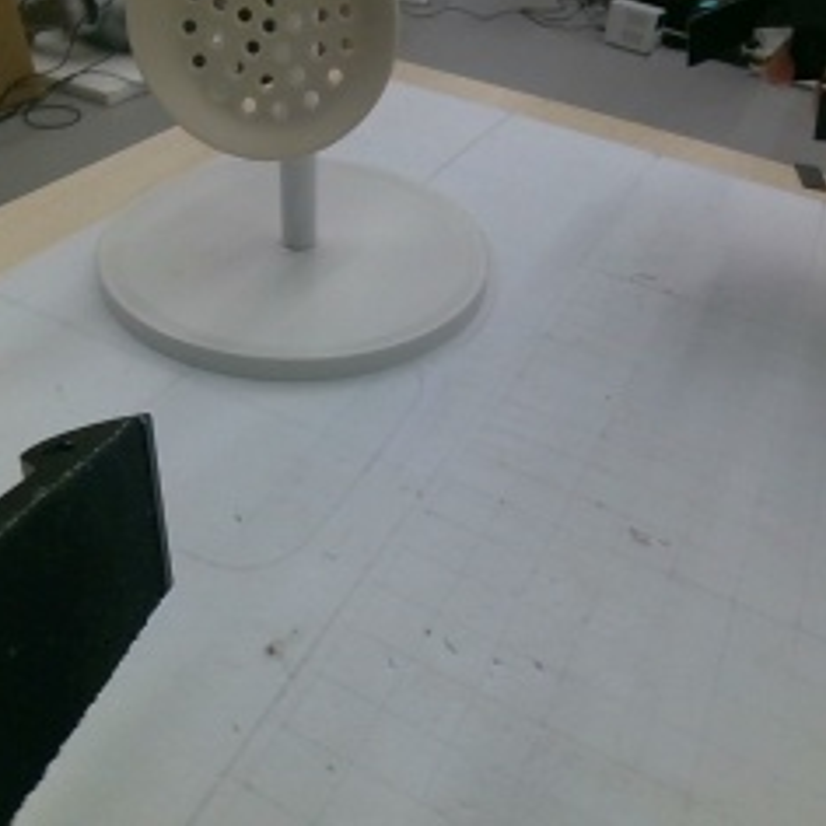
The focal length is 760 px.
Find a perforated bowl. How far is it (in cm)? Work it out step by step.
Pixel: (264, 57)
Opposite edges: (145, 73), (390, 73)
Apparent span = 390 - 145 = 245 px
Real span ≈ 9.5 cm
Depth = focal length * real span / apparent span = 760 * 9.5 / 245 = 29.5 cm
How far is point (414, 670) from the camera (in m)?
0.25
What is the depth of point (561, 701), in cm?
24.3
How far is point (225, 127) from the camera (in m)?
0.30
